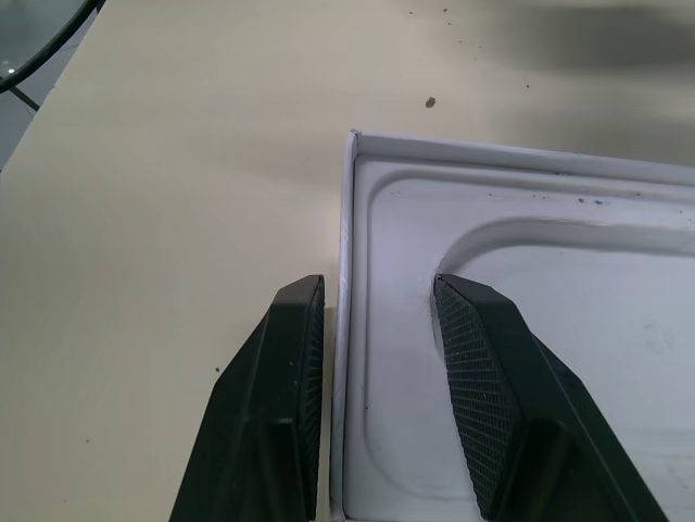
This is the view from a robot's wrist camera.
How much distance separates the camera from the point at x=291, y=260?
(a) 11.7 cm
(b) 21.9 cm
a
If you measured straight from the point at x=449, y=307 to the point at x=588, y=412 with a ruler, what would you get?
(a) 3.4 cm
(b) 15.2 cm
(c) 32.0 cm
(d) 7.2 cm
a
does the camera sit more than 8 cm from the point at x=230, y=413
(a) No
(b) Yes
a
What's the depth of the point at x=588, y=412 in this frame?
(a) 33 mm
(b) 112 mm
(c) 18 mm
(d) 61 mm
d
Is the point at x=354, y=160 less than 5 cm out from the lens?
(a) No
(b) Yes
a
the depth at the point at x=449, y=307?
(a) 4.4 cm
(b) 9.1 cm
b
